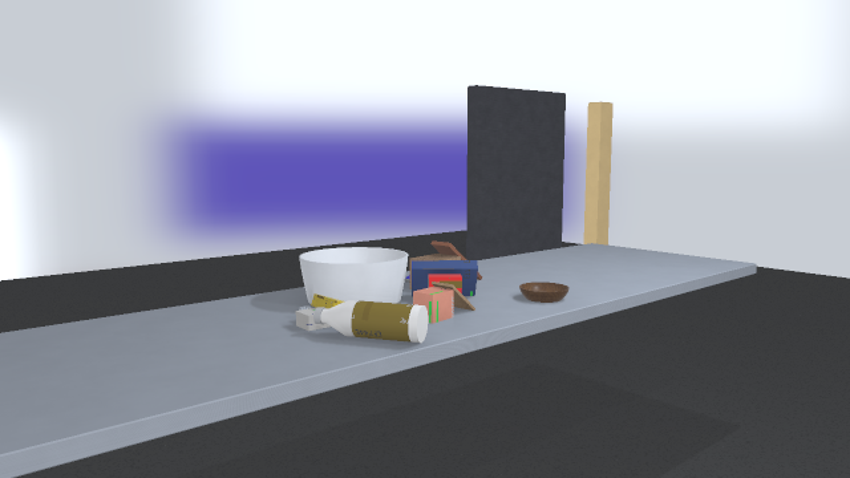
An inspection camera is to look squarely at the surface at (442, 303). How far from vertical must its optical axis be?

90°.

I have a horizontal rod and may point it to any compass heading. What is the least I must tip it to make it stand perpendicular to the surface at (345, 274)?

8°.

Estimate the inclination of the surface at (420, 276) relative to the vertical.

39°.

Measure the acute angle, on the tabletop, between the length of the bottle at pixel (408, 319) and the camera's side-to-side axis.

18°.

